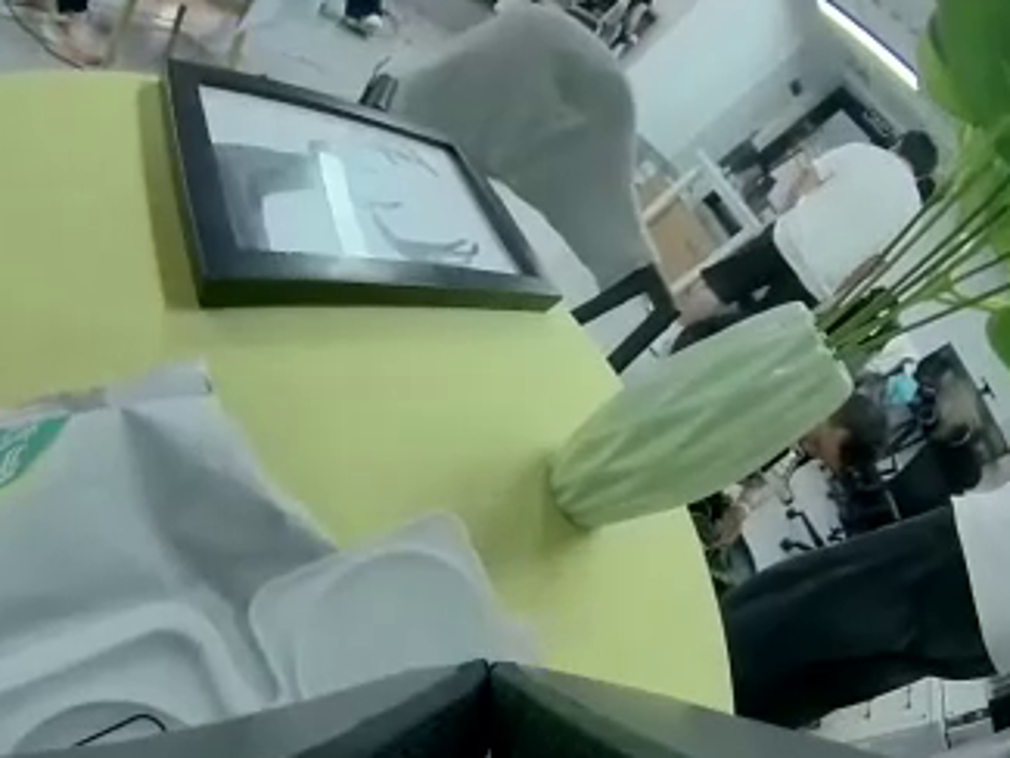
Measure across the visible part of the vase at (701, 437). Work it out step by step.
Physical span ≈ 5.5 cm
Edge pixels: (665, 356), (724, 489)
Span in the image = √((724 − 665)² + (489 − 356)²) = 145 px
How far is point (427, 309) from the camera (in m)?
0.221
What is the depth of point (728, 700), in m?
0.232
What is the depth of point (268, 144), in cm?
19.4
